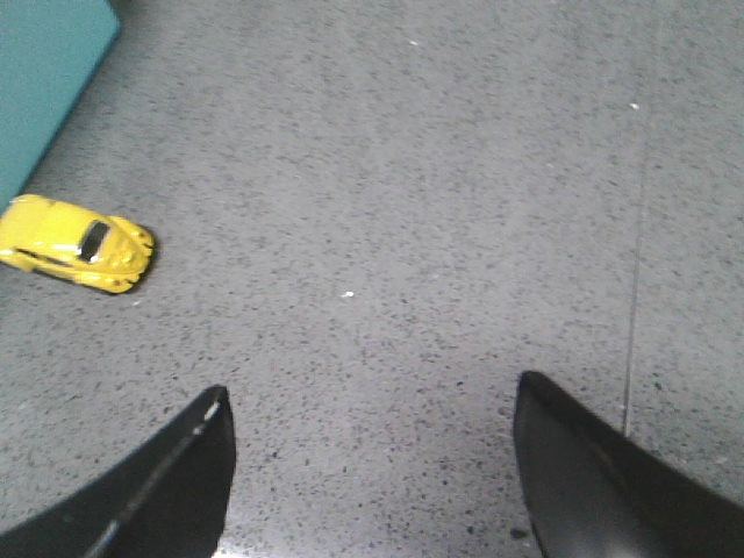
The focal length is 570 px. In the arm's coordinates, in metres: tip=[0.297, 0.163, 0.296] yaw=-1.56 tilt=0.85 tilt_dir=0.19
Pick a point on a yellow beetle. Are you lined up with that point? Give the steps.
Yellow beetle: at (78, 244)
Where the gripper would land if it went straight down: (461, 502)
Gap right in the image ≈ -0.203 m
Gap up in the image ≈ 0.139 m
Image right, in the arm's axes = (cos(yaw), sin(yaw)) = (cos(-1.56), sin(-1.56)) = (0.011, -1.000)
Image up, in the arm's axes = (-sin(yaw), cos(yaw)) = (1.000, 0.011)
Move = gap right × image right + gap up × image up = -0.203 × (0.011, -1.000) + 0.139 × (1.000, 0.011) = (0.137, 0.205) m
Goal = tip + move = (0.297, 0.163) + (0.137, 0.205) = (0.434, 0.368) m
Length of the move = √(0.137² + 0.205²) = 0.247 m
Lined up (within 0.02 m)? 0.247 ≥ 0.02, so no
